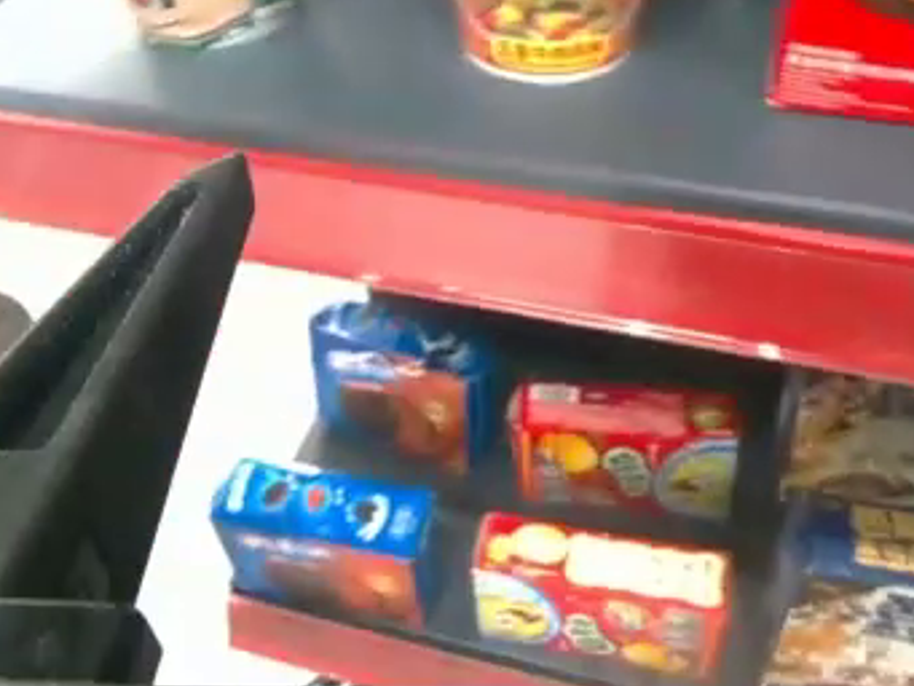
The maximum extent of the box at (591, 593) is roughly 5.8 inches.
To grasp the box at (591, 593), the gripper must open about 2.8 inches.
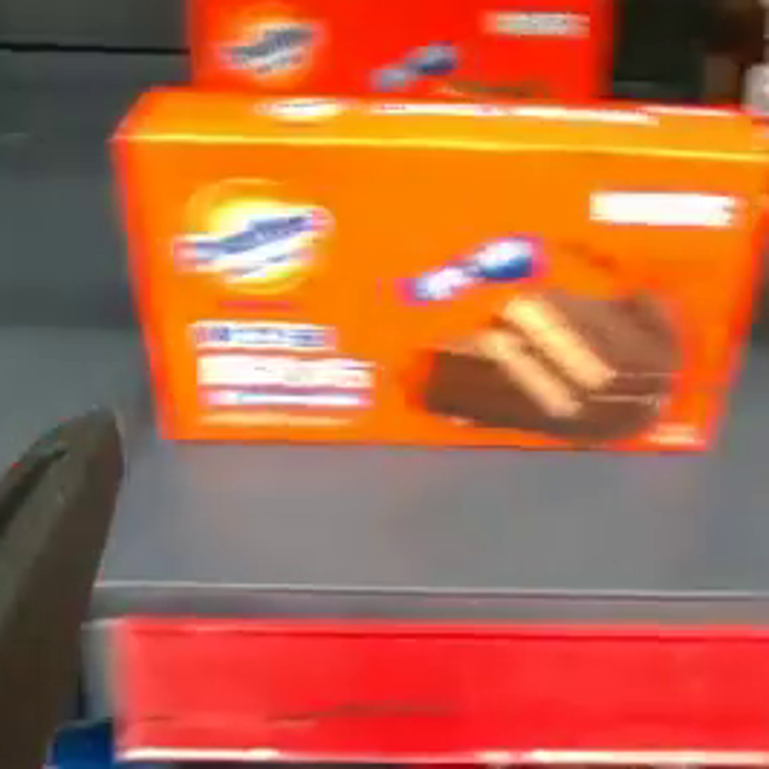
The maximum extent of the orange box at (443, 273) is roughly 6.7 inches.
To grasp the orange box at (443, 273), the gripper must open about 3.9 inches.
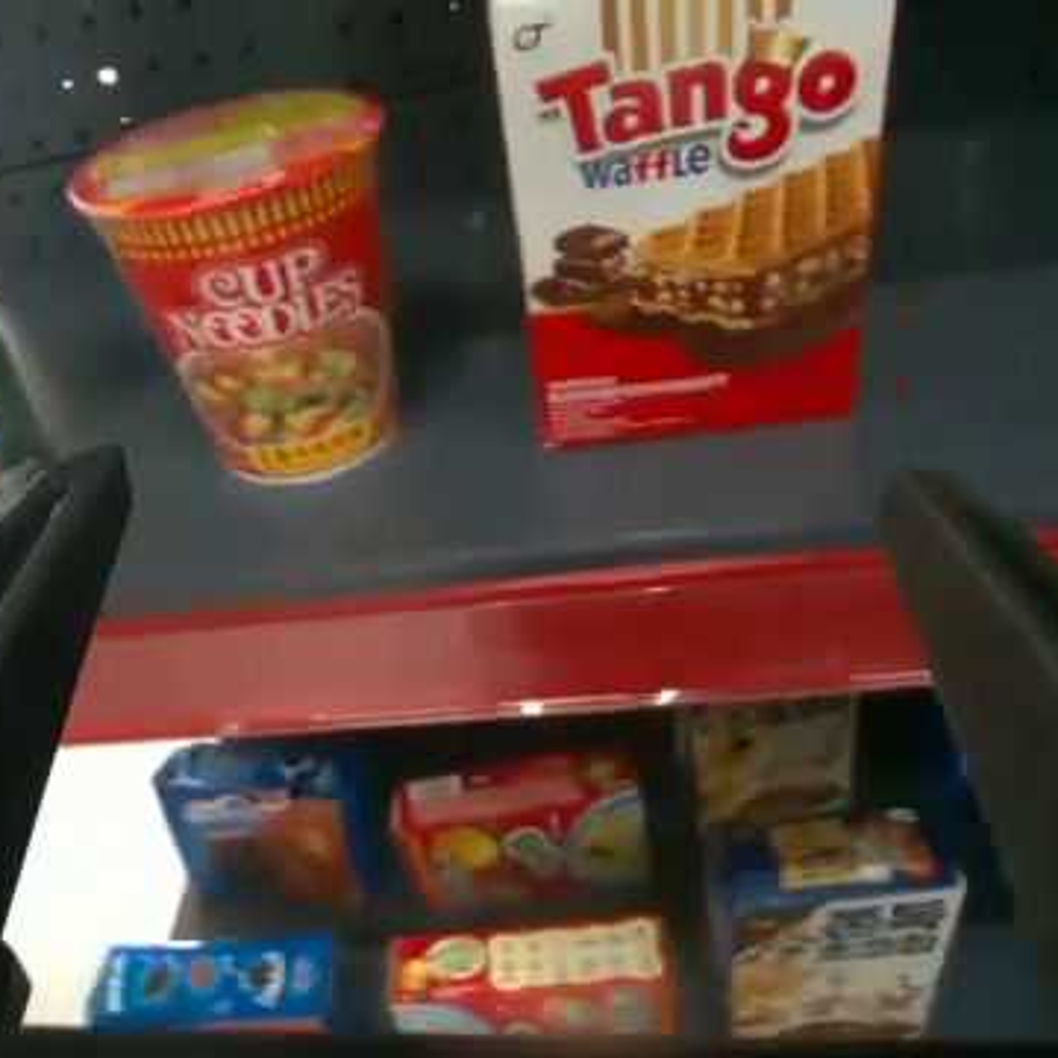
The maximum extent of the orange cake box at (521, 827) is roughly 6.0 inches.
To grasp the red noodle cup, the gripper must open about 2.9 inches.
